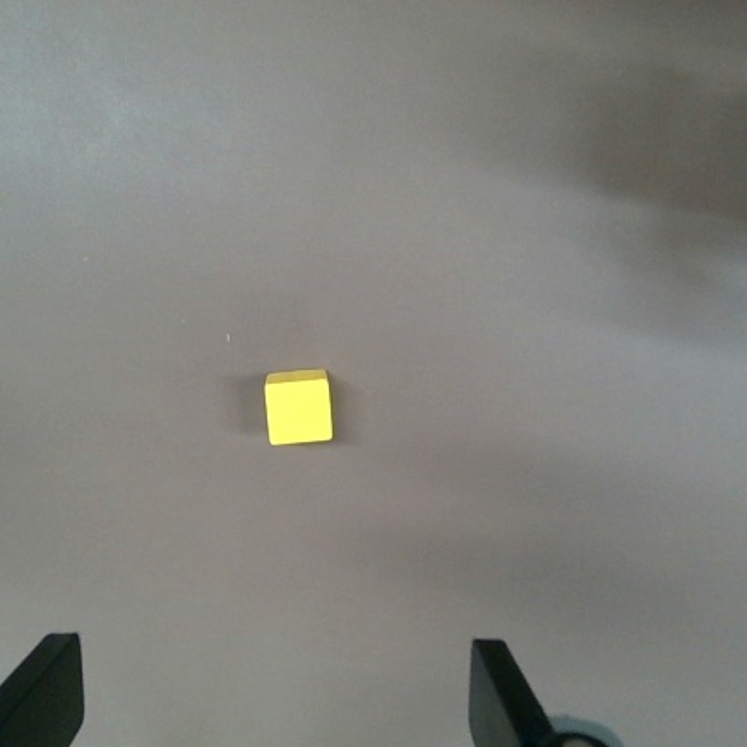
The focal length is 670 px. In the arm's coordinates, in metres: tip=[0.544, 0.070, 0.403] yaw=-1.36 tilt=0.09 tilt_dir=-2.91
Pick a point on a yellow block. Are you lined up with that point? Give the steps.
Yellow block: at (297, 394)
Going straight down, the gripper lands at: (306, 397)
Offset right in the picture ≈ -0.008 m
Offset up in the picture ≈ 0.002 m
Picture right, in the arm's axes = (cos(yaw), sin(yaw)) = (cos(-1.36), sin(-1.36)) = (0.209, -0.978)
Picture up, in the arm's axes = (-sin(yaw), cos(yaw)) = (0.978, 0.209)
Move = offset right · picture right + offset up · picture up = -0.008 · (0.209, -0.978) + 0.002 · (0.978, 0.209) = (0.000, 0.008) m
Target = tip + move = (0.544, 0.070) + (0.000, 0.008) = (0.544, 0.078) m
Length of the move = √(0.000² + 0.008²) = 0.008 m
Lined up (within 0.02 m)? 0.008 < 0.02, so yes
